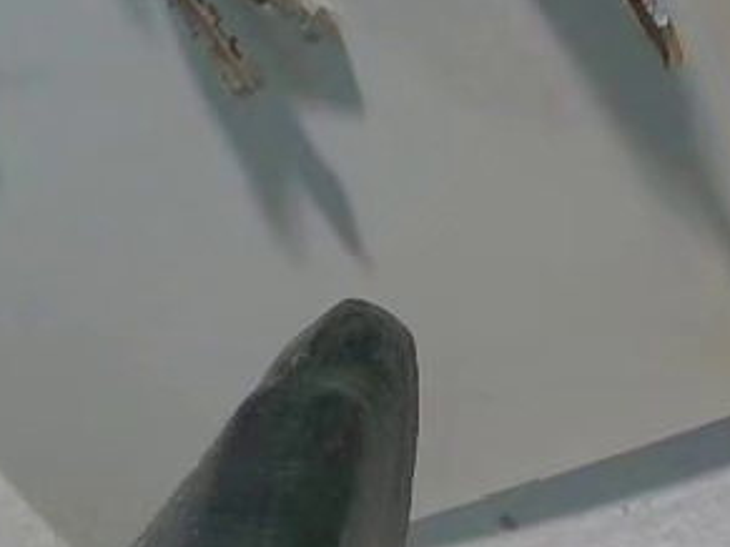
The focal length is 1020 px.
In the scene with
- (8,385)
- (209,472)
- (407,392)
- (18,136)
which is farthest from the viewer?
(8,385)

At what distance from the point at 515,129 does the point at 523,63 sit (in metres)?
0.010

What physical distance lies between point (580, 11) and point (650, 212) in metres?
0.031

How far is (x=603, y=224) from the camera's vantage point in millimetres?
150

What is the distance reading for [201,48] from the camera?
17.2 centimetres

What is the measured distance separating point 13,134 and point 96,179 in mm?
19

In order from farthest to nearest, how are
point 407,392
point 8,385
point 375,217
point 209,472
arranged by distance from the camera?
point 8,385 → point 375,217 → point 407,392 → point 209,472

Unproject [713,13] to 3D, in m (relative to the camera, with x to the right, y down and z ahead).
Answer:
(0.045, -0.034, 0.125)

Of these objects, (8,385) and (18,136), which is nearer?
(18,136)

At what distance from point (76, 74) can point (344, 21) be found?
0.059 metres

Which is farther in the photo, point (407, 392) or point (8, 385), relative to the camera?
point (8, 385)

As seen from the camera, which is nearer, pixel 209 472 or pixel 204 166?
pixel 209 472

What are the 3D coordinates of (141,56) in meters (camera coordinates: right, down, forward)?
(-0.037, -0.037, 0.180)

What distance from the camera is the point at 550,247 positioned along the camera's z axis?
157 mm

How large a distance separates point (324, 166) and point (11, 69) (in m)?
0.066

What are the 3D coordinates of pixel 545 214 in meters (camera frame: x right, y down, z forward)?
(0.028, -0.009, 0.154)

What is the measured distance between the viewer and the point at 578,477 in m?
0.181

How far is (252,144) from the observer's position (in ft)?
0.583

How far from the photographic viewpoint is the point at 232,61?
0.166m

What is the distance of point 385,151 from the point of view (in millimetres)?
164

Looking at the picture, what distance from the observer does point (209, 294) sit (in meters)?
0.202

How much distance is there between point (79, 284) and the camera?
220 mm

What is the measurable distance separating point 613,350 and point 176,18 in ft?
0.293
